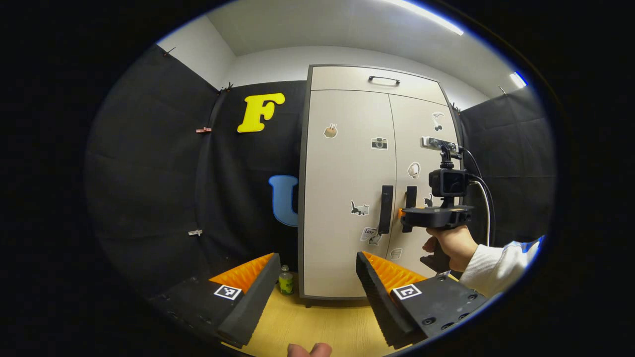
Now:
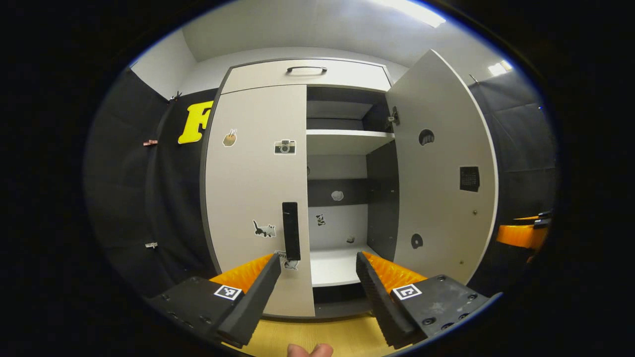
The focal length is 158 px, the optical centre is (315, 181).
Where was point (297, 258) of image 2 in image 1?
[386, 231]
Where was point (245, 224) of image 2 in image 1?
[345, 206]
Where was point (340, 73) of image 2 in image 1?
[409, 85]
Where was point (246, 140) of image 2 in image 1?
[345, 134]
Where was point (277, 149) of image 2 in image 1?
[373, 145]
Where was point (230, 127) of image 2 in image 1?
[329, 121]
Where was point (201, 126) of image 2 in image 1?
[263, 117]
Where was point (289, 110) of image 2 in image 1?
[378, 114]
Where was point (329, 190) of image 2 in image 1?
hidden
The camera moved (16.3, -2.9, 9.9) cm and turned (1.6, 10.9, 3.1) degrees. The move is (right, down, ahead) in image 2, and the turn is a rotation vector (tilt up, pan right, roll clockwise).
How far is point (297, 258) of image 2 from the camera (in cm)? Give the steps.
Same point in image 1: (386, 231)
Lens distortion: too large to triangulate
Depth ≈ 30.2 cm
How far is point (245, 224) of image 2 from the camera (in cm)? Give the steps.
Same point in image 1: (345, 206)
Lens distortion: too large to triangulate
Depth ≈ 33.3 cm
